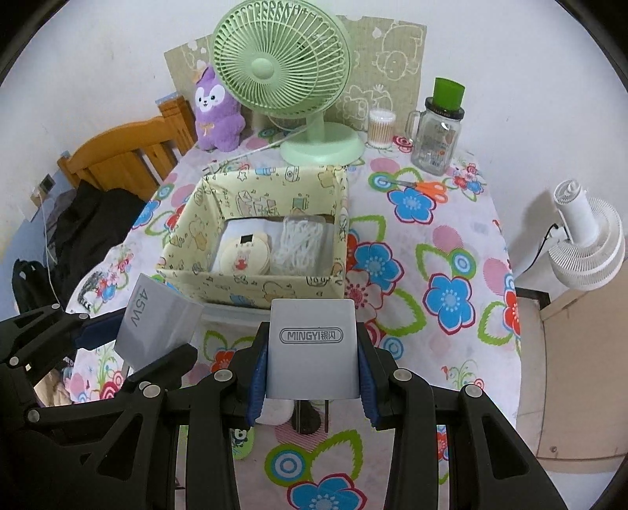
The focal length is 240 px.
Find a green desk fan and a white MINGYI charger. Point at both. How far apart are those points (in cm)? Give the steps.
Green desk fan: pixel (283, 78), depth ≈ 24.1 cm
White MINGYI charger: pixel (313, 348), depth ≈ 9.6 cm
Difference in the image plane ≈ 28.3 cm
Depth difference = 24.1 − 9.6 = 14.5 cm
Straight-line distance = √(difference in the image plane² + depth difference²) = √(28.3² + 14.5²) = 31.8 cm
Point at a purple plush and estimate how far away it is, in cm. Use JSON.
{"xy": [216, 113], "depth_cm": 41.2}
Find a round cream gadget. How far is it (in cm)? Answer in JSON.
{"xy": [245, 256], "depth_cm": 31.1}
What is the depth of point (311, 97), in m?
0.274
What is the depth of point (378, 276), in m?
0.304
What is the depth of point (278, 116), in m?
0.341
